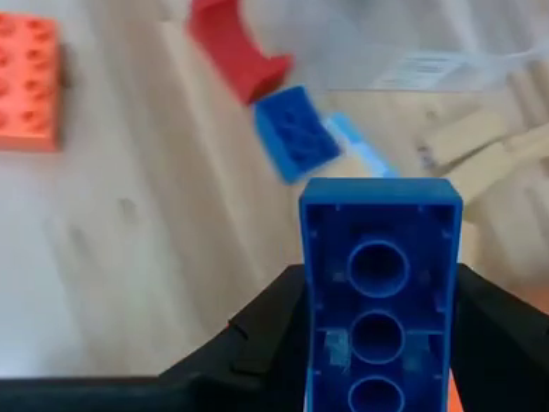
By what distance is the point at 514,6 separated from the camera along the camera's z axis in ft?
1.247

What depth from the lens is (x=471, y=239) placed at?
28.5 centimetres

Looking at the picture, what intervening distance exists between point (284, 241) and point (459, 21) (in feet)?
0.789

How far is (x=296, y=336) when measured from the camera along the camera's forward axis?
78mm

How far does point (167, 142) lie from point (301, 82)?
0.095m

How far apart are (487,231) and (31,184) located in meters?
0.282

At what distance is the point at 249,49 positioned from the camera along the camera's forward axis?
0.887 feet

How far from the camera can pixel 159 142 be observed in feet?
0.857

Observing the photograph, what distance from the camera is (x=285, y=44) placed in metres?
0.302

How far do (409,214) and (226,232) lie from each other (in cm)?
17.7

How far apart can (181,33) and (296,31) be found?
0.249ft

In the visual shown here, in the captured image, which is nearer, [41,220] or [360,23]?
[41,220]

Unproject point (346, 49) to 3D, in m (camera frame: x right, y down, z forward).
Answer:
(0.051, -0.109, 0.315)

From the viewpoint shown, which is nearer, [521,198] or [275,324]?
[275,324]

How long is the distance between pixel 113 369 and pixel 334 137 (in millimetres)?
168

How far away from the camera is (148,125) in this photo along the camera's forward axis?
26.2cm

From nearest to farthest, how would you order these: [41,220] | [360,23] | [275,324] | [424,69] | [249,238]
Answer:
[275,324], [41,220], [249,238], [424,69], [360,23]

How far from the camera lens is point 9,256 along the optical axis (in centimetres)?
22.7

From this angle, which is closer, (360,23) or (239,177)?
(239,177)

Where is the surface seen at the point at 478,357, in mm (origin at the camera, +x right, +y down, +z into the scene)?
(36, 27, 76)

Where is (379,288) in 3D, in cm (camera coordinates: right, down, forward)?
(2.2, 1.7, 9.1)

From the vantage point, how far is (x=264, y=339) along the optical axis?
69mm

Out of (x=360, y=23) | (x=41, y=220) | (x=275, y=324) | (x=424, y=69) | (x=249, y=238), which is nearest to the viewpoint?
(x=275, y=324)
